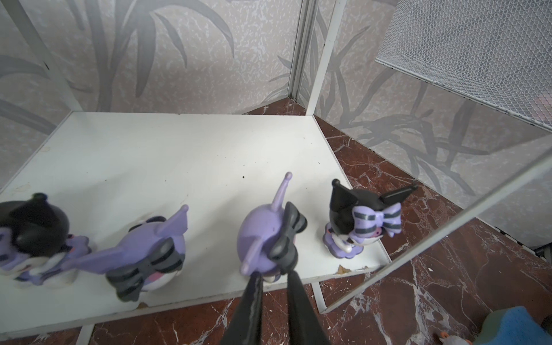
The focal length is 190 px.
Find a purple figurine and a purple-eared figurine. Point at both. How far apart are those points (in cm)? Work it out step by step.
Purple figurine: at (271, 225), depth ≈ 9.7 cm
Purple-eared figurine: at (142, 262), depth ≈ 9.4 cm
Offset across the image ≈ 6.4 cm
Depth offset = 9.7 - 9.4 = 0.3 cm
Straight-line distance = √(offset across the image² + depth offset²) = √(6.4² + 0.3²) = 6.4 cm
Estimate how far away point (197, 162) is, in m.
0.193
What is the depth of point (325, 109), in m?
0.665
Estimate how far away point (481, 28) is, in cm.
35.2
